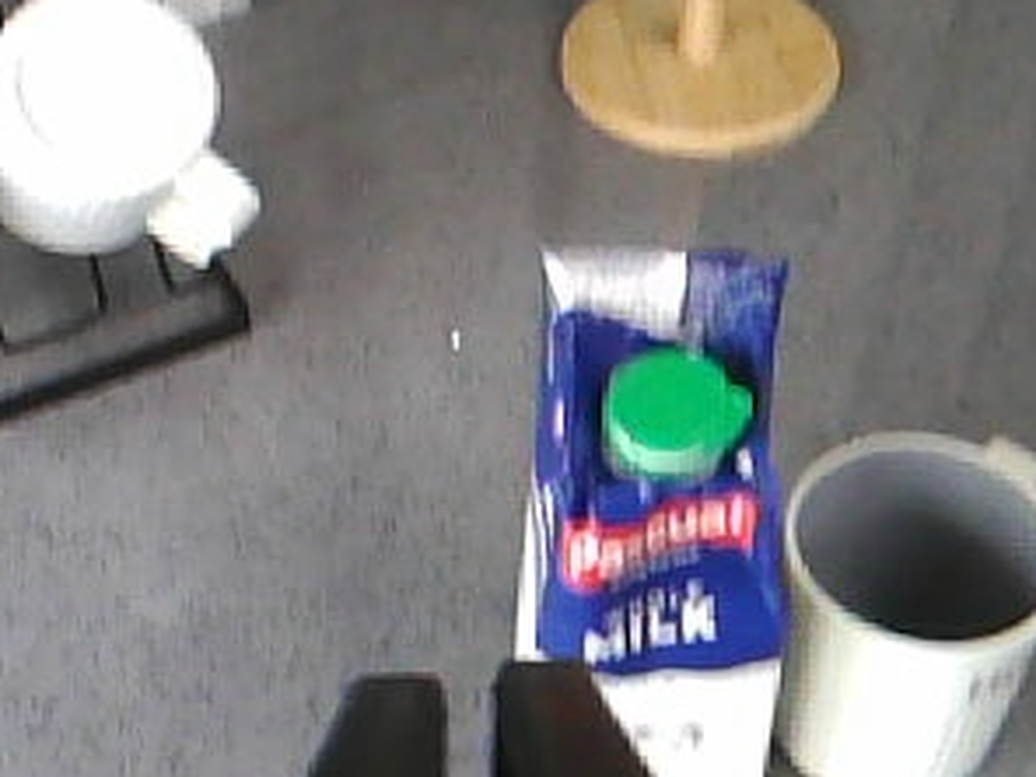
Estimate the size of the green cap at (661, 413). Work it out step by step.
True size ≈ 3.6 cm
Opposite edges: (603, 413), (750, 413)
Size in pixels = 750 − 603 = 147 px
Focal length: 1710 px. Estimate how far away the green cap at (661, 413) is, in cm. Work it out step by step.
Depth = focal length × true size ÷ size in pixels = 1710 × 3.6 ÷ 147 = 41.9 cm
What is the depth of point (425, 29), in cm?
84.0
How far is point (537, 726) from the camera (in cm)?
10.2
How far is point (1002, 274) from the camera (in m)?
0.714
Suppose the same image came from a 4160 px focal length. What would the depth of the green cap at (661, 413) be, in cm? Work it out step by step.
Depth = focal length × true size ÷ size in pixels = 4160 × 3.6 ÷ 147 = 101.9 cm
